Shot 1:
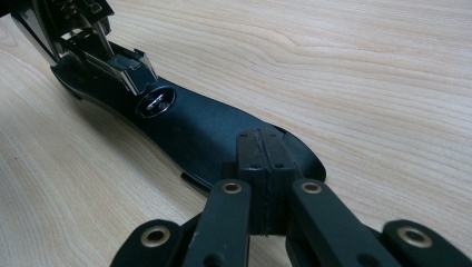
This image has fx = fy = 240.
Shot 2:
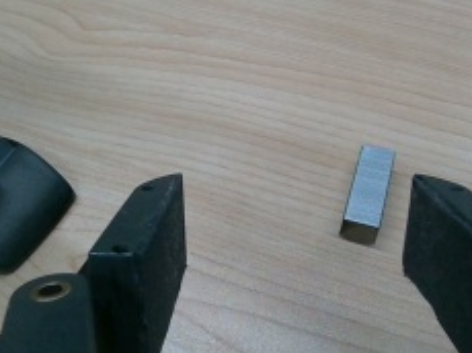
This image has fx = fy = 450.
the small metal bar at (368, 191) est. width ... 0.5 inches.
